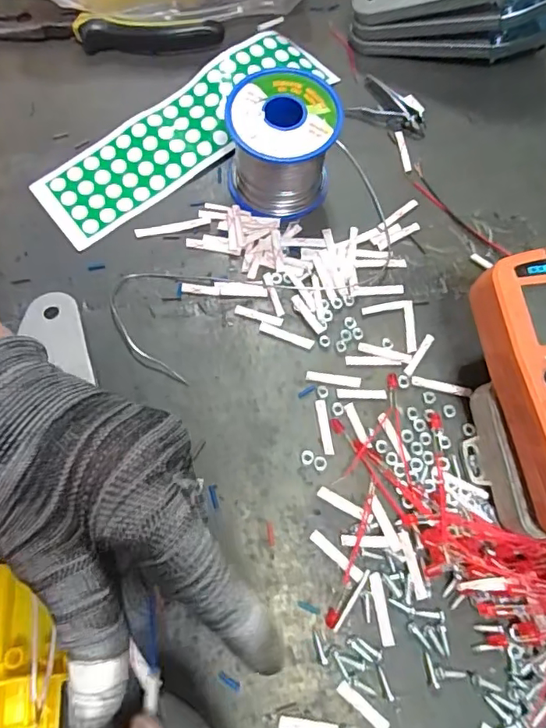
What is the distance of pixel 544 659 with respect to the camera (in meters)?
0.270

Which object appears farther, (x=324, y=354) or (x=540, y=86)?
(x=540, y=86)

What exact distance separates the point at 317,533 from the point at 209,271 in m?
0.160

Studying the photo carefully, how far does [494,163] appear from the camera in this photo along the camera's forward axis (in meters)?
0.361

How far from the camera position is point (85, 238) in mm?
330

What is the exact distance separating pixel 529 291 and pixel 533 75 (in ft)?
0.772

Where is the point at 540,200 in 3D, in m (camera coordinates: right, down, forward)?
(0.176, -0.113, 0.351)

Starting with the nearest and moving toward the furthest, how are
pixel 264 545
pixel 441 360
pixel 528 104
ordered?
pixel 264 545
pixel 441 360
pixel 528 104

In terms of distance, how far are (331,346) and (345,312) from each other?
0.023 m

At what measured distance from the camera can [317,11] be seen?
0.395m

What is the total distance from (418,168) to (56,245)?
0.799 feet

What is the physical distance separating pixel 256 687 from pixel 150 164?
0.987 feet

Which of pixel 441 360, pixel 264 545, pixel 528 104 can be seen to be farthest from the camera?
pixel 528 104

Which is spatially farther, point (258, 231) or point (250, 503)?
point (258, 231)

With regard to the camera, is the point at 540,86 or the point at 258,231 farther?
the point at 540,86

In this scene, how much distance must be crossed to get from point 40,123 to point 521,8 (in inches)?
13.07

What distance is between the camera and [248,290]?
32.3cm

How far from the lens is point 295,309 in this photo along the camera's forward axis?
320 millimetres

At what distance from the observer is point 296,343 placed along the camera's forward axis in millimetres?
316

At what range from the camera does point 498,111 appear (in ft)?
1.235

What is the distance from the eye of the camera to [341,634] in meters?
0.277

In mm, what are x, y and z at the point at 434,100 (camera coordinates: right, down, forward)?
(119, -199, 380)

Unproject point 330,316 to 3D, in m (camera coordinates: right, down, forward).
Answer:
(0.033, -0.033, 0.320)
